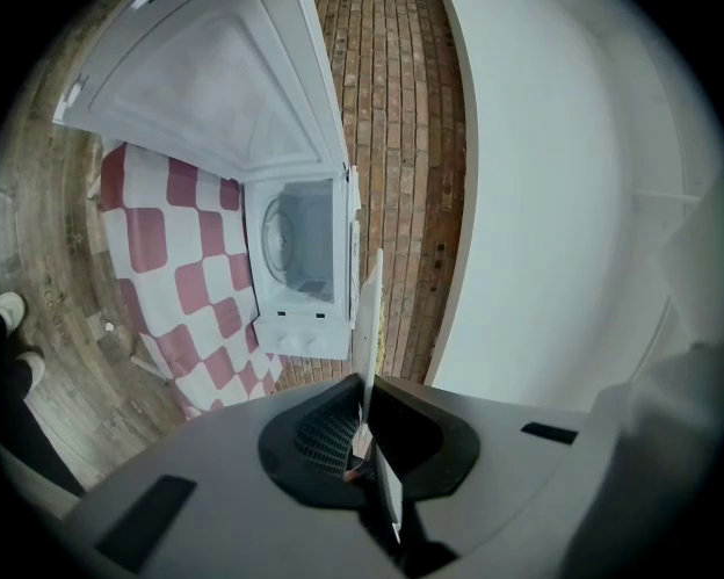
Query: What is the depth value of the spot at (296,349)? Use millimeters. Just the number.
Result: 403
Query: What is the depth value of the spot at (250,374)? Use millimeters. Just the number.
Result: 377
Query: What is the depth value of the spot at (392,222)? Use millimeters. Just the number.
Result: 680
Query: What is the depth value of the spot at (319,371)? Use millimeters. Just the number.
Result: 948
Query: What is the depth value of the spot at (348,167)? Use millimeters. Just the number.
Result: 309
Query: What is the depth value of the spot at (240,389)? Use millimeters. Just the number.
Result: 331
